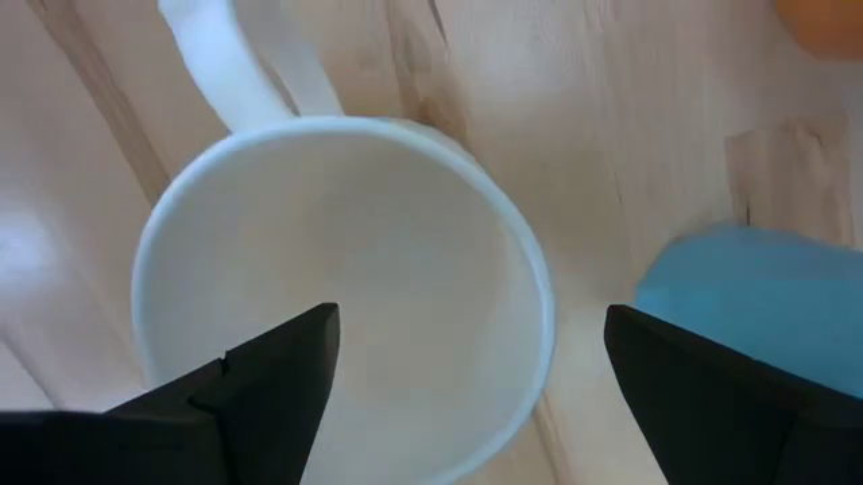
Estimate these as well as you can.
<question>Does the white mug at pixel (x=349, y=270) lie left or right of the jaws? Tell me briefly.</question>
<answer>Left for the white mug at pixel (x=349, y=270).</answer>
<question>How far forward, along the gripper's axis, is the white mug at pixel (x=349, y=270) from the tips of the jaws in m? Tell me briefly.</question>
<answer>Around 0.09 m to go.</answer>
